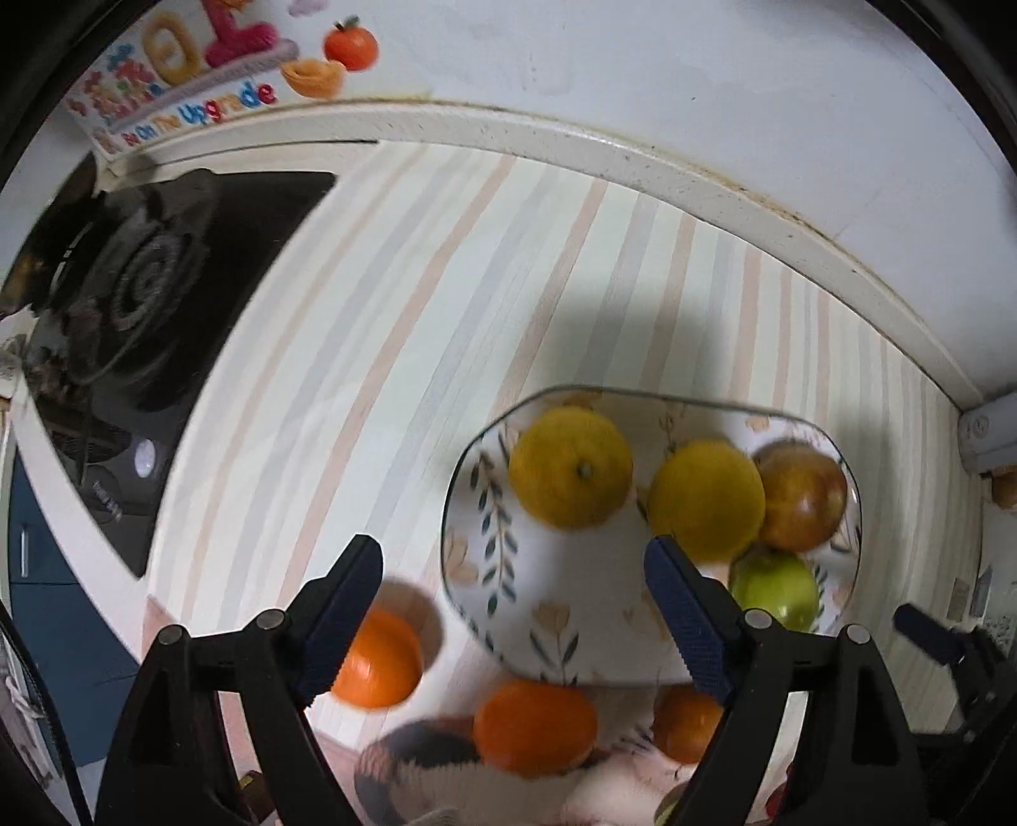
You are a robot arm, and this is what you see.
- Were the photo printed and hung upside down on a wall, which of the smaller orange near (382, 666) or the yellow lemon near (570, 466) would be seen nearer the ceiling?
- the smaller orange
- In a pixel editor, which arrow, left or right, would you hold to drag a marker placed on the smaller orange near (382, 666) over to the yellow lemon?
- right
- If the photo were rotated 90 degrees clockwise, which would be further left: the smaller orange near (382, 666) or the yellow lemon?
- the smaller orange
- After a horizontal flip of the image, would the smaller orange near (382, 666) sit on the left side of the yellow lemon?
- no
